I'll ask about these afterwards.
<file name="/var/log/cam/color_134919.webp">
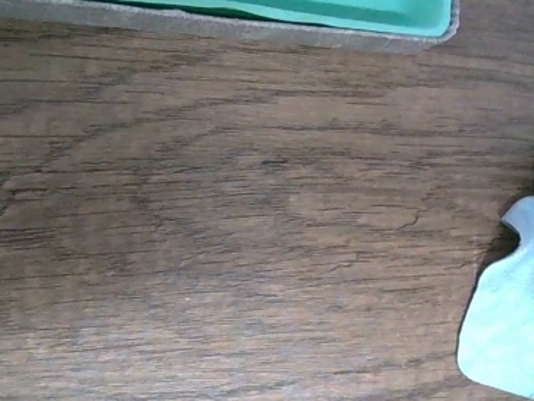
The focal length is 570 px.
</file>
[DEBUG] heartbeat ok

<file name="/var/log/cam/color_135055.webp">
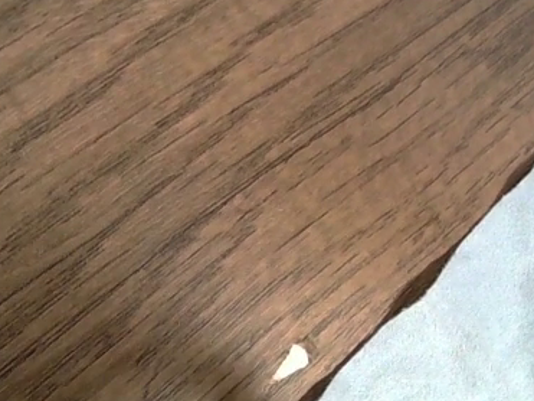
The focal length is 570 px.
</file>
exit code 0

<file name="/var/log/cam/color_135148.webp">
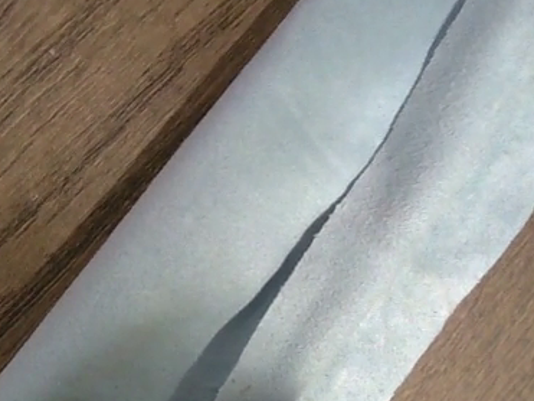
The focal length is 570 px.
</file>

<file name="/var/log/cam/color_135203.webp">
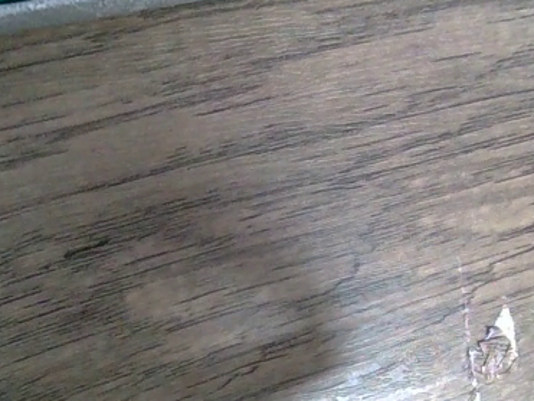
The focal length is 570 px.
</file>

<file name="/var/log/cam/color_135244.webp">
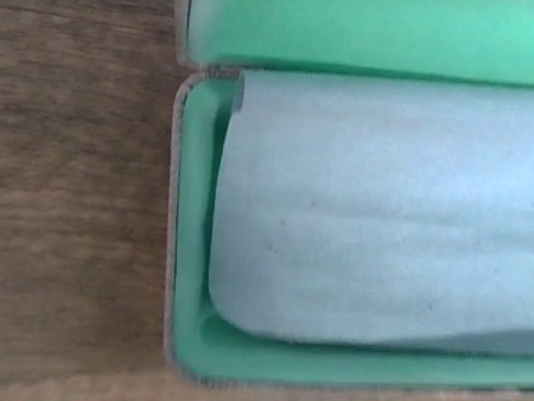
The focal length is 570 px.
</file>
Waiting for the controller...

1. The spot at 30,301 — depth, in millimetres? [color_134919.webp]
139 mm
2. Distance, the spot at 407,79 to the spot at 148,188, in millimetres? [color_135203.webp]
56 mm
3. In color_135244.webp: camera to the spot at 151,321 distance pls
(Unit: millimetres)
130 mm
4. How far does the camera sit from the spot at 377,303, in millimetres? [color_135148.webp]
112 mm
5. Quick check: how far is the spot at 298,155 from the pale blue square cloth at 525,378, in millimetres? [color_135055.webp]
73 mm
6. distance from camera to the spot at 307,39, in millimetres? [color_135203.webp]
110 mm
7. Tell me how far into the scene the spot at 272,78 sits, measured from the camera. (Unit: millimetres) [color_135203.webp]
108 mm
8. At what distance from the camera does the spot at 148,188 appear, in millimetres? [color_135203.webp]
101 mm
